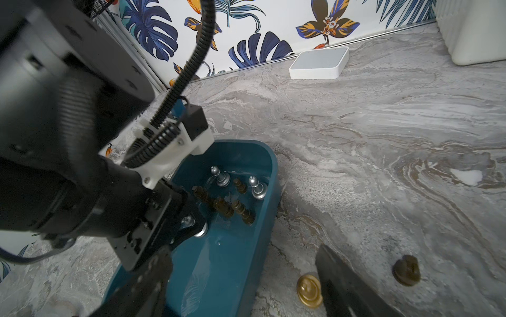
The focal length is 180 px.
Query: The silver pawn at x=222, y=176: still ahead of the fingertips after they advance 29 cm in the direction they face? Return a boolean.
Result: false
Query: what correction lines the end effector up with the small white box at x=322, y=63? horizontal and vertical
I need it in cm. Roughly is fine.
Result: right by 16 cm, up by 8 cm
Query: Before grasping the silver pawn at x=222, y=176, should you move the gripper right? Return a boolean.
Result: false
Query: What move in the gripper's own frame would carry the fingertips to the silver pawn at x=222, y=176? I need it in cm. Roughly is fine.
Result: left by 4 cm, down by 8 cm, forward by 19 cm
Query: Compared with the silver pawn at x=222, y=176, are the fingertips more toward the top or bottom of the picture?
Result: bottom
